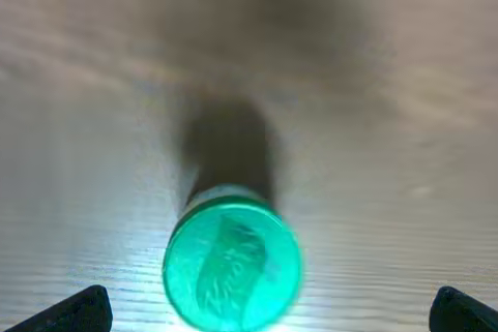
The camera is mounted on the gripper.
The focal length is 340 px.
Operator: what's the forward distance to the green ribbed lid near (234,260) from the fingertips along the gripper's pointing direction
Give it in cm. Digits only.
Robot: 5.2
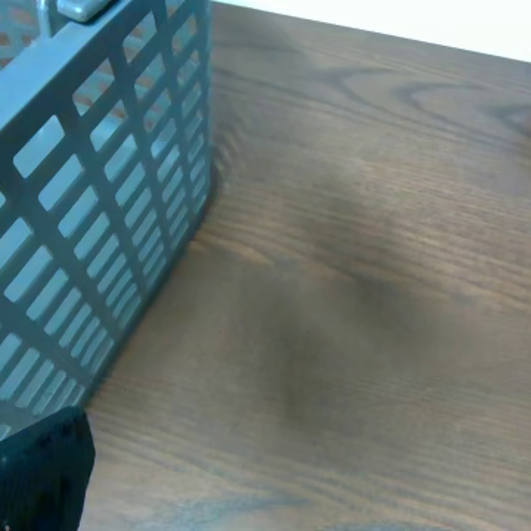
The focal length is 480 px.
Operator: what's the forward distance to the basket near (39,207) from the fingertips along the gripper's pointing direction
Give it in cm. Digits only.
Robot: 11.5
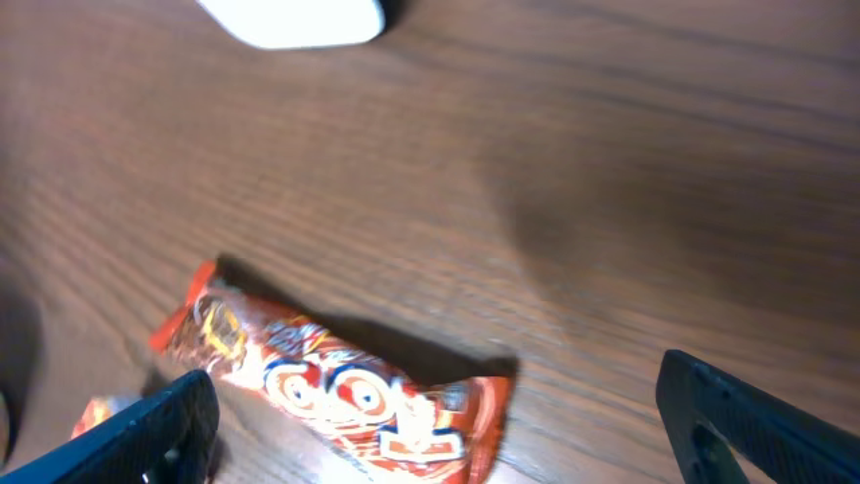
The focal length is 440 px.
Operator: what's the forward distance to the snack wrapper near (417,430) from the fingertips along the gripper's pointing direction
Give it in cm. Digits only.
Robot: 4.5
